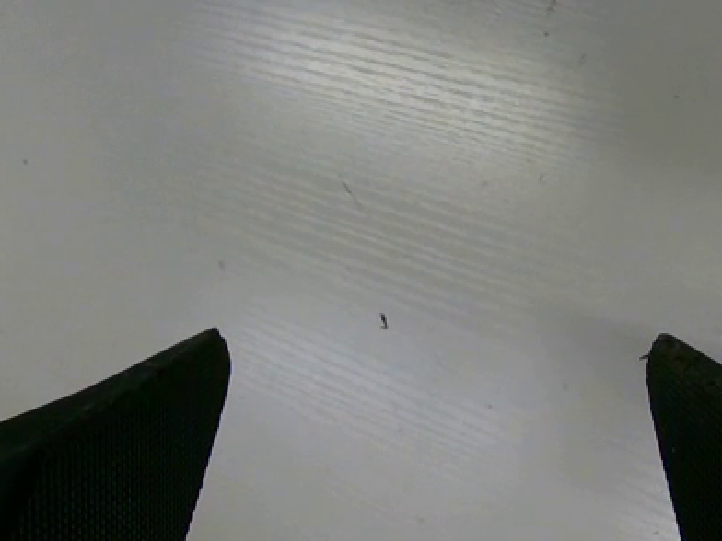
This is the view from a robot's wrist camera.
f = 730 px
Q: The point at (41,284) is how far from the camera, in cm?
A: Maybe 38.0 centimetres.
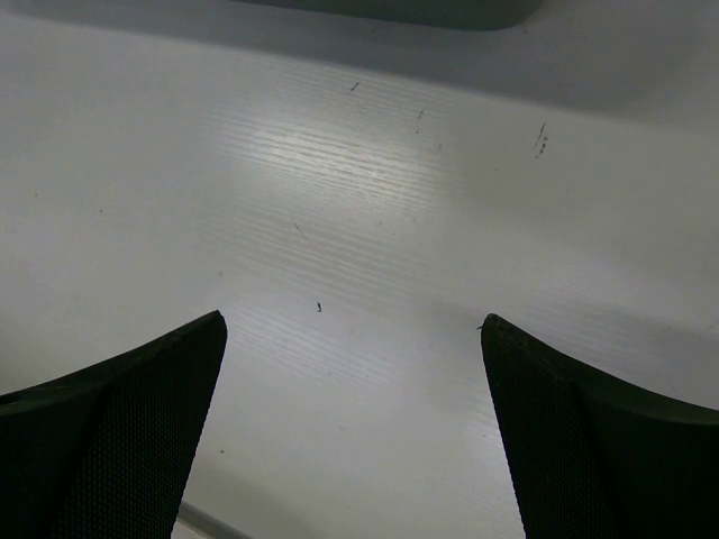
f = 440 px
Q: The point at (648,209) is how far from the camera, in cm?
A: Maybe 23.2 centimetres.
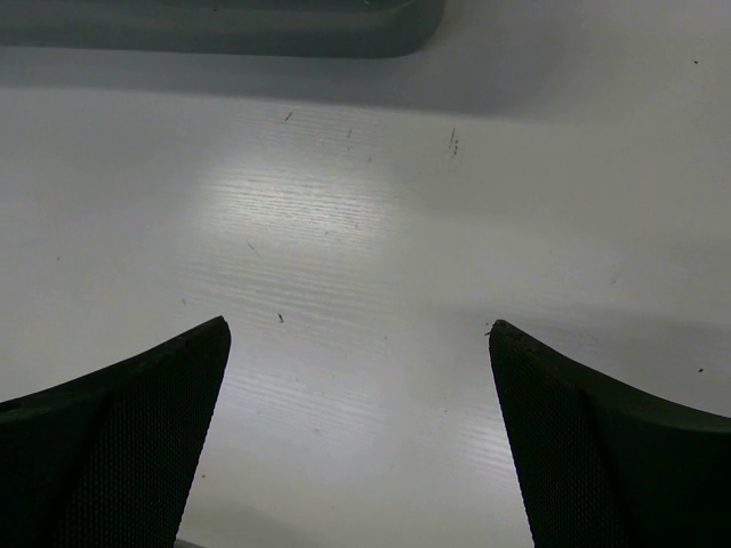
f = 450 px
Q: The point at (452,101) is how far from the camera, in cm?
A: Maybe 29.0 centimetres.
